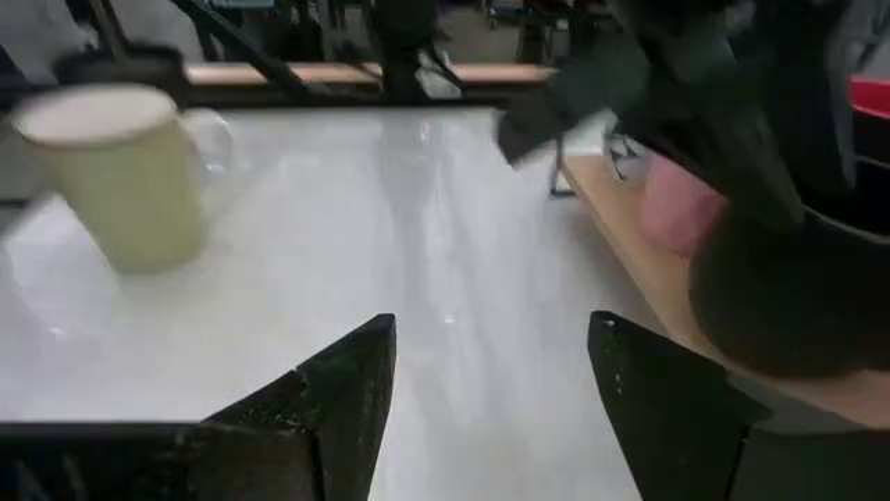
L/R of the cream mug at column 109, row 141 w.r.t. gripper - Left
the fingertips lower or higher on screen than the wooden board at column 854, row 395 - Higher
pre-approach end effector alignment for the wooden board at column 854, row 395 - Right: 216 millimeters, down: 106 millimeters
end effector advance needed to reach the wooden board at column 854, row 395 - 109 millimeters
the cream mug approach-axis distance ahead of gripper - 199 millimeters
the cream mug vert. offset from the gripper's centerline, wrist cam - Up: 22 millimeters
